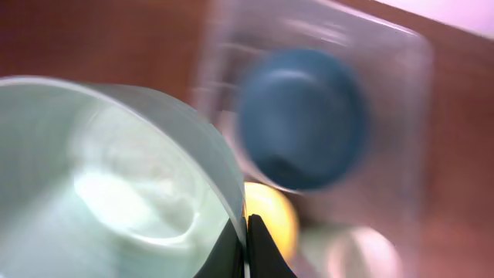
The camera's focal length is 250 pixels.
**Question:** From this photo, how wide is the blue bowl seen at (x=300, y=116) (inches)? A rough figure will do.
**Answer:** About 8 in.

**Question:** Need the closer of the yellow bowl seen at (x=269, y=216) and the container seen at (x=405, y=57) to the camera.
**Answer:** The yellow bowl.

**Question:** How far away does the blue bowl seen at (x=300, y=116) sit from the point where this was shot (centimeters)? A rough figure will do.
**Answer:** About 39 cm.

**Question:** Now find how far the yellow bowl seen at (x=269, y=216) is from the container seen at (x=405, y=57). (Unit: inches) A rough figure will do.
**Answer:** About 17 in.

